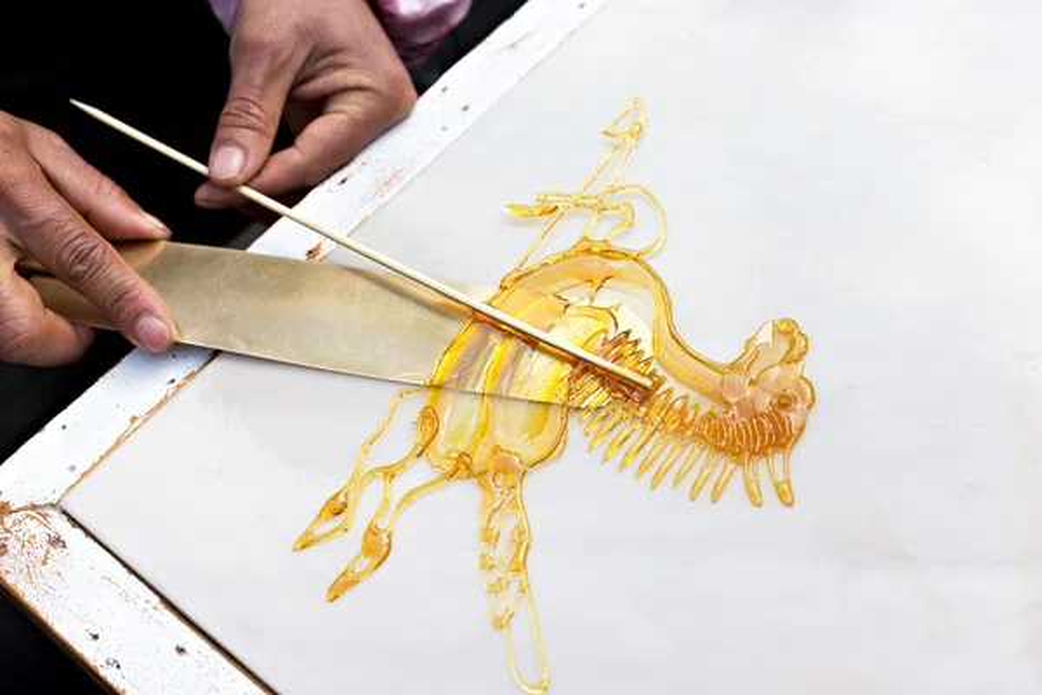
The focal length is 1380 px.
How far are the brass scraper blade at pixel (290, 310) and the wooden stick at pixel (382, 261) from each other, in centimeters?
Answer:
4.6 cm
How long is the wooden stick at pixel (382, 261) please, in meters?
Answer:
0.268 m
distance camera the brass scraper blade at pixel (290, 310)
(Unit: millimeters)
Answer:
602 mm
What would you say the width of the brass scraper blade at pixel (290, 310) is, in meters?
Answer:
0.044 m
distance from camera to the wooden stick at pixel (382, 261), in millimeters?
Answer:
602 mm
